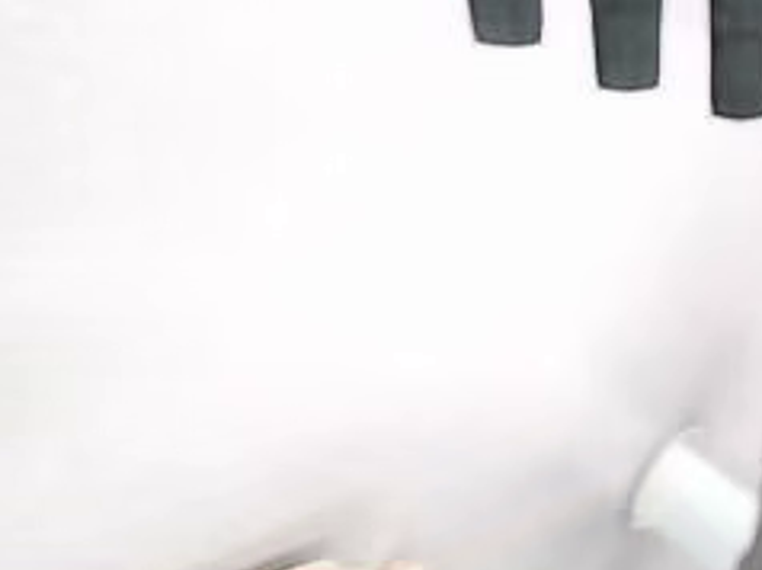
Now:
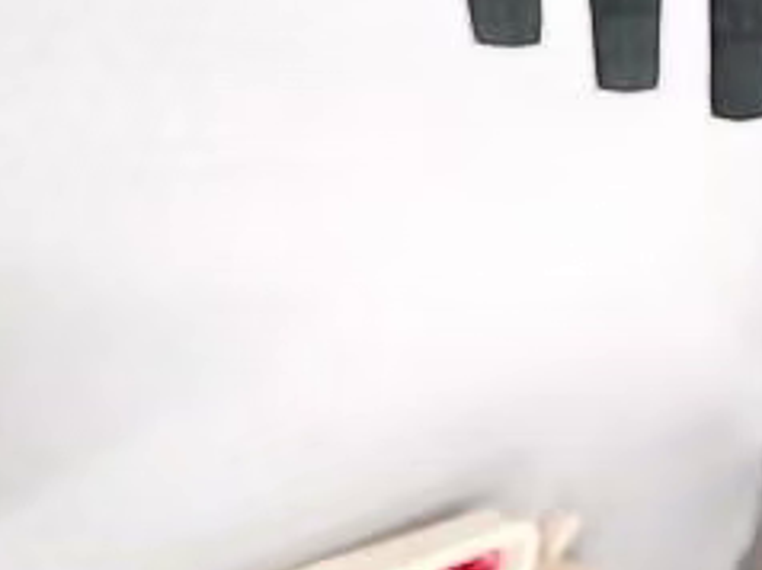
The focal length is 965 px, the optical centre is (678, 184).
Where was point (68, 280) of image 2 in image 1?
out of view
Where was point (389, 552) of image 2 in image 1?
out of view
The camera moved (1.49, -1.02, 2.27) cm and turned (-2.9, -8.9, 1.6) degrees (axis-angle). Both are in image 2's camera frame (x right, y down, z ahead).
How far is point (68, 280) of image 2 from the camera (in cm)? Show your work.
Match in image 1: out of view, so can't triangulate
Estimated depth ≈ 69.7 cm
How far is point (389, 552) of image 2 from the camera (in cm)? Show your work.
Match in image 1: out of view, so can't triangulate
Estimated depth ≈ 108.9 cm
